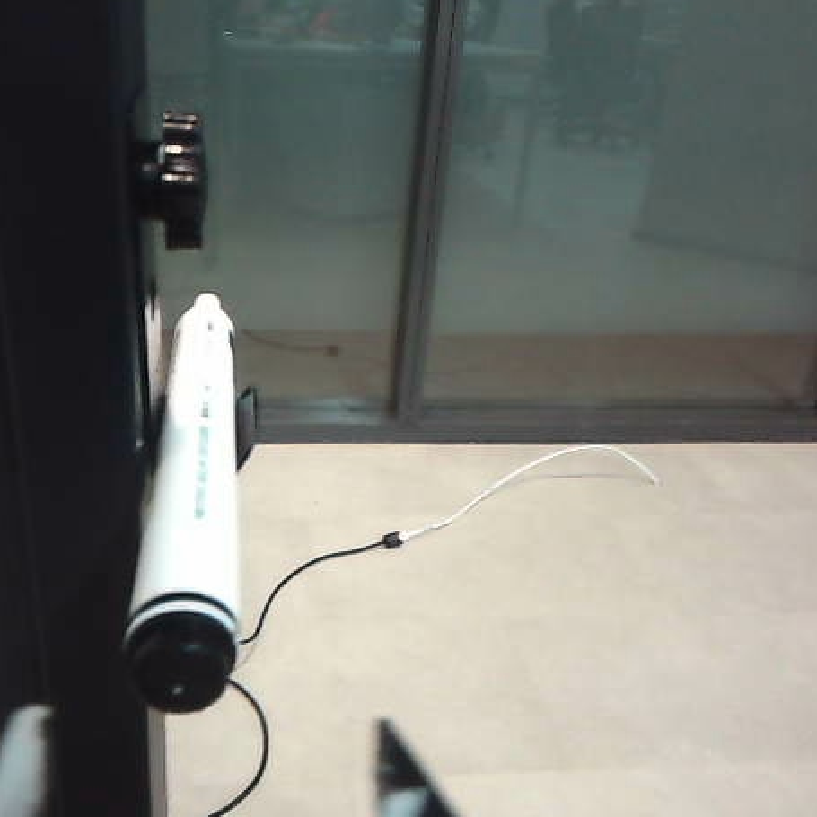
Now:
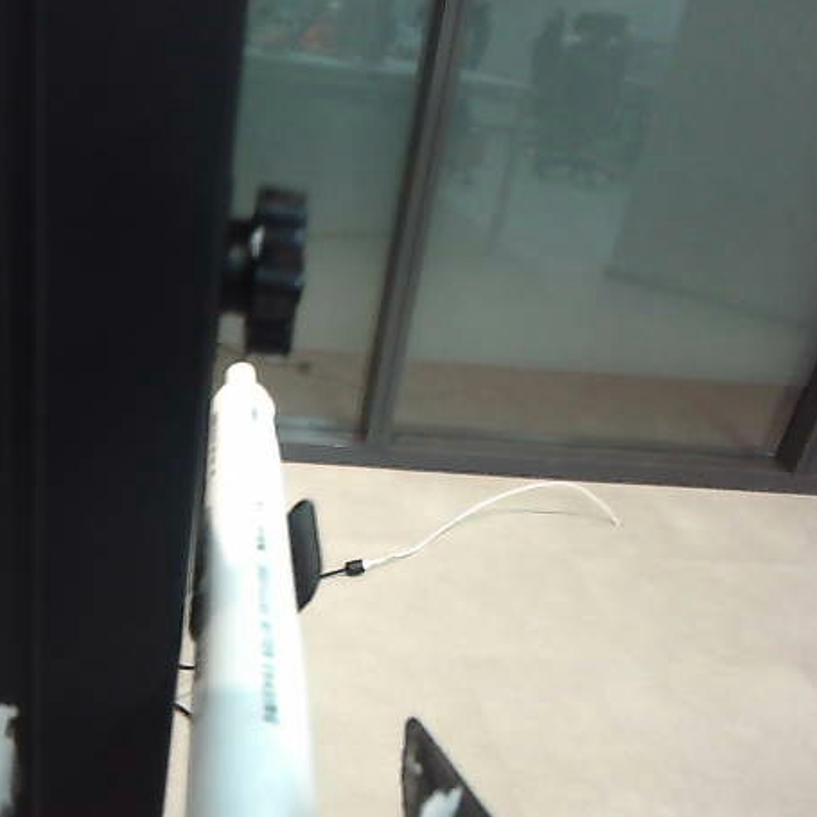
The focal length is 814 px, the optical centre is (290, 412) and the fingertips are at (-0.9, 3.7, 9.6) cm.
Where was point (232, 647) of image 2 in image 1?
[175, 477]
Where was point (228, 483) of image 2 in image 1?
[183, 376]
